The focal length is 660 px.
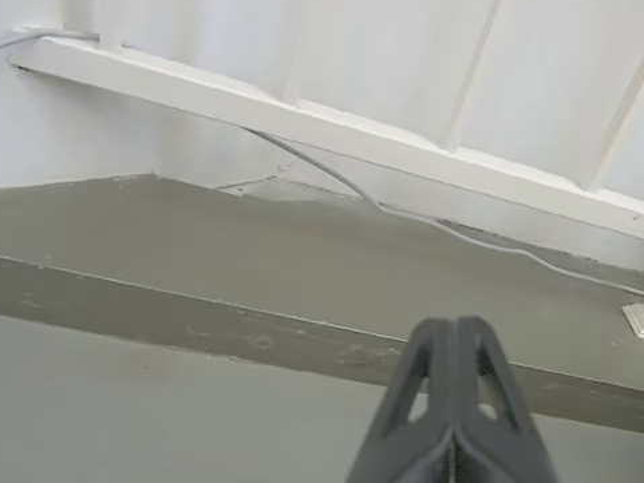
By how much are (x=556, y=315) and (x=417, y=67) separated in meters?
0.42

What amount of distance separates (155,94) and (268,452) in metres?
0.40

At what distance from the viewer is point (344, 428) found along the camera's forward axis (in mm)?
707

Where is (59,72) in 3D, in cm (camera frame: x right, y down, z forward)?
(-26.7, -17.3, 74.0)

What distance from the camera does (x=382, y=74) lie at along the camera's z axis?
987mm

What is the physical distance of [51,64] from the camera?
0.73 meters

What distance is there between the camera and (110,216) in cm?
82.2

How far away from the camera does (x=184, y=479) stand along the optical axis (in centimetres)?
61.5

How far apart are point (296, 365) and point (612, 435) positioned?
0.42 metres

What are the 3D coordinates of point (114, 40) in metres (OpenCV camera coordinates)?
(-0.211, -0.206, 0.736)

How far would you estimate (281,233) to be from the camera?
2.885 feet

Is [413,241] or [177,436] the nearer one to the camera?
[177,436]

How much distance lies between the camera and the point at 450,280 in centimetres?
88.0

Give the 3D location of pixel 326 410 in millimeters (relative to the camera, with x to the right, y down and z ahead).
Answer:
(4, 188, 726)

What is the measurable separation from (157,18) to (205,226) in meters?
0.24

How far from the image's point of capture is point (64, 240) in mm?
757

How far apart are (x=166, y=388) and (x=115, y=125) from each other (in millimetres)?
344

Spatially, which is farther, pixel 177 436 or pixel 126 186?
pixel 126 186

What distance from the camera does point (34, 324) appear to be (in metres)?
0.74
